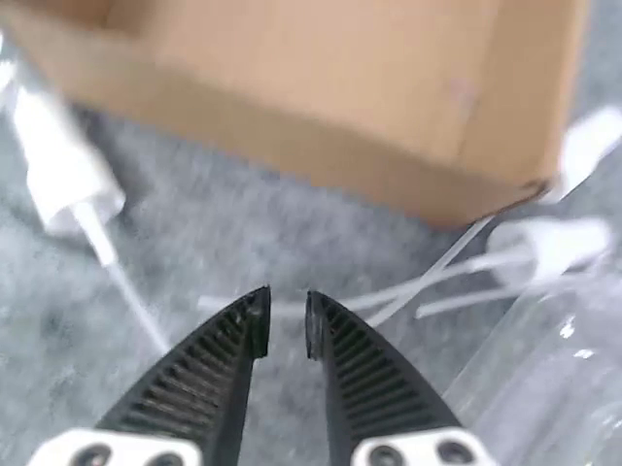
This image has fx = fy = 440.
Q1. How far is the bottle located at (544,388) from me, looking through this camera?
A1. It's roughly 15.9 cm from the lens.

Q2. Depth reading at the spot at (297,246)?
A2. Somewhere near 15.7 cm.

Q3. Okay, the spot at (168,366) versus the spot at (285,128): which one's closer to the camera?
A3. The spot at (168,366) is nearer.

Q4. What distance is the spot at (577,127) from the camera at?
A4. That's 16.6 cm.

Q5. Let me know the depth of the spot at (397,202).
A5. About 15.4 cm.

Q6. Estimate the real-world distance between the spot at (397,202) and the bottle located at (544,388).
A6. My estimate is 8.6 cm.

